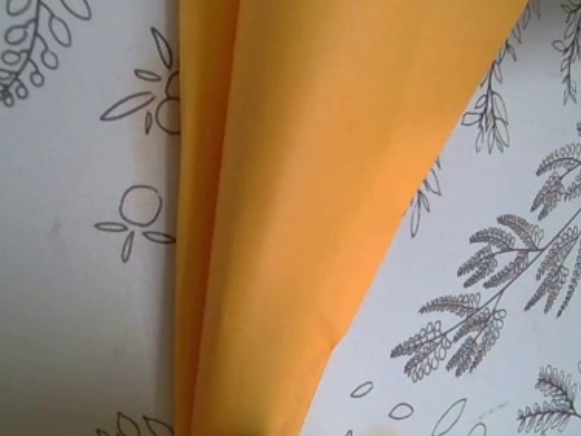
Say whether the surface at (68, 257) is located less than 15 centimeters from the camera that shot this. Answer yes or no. yes
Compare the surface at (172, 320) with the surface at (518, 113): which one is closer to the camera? the surface at (172, 320)
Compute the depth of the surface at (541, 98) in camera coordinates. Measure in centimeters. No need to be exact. 13 centimeters
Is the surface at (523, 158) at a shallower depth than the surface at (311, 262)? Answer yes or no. no
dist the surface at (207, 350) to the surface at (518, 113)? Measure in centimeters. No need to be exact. 8 centimeters
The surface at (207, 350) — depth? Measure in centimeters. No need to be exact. 8 centimeters
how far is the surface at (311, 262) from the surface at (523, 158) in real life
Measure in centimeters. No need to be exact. 6 centimeters
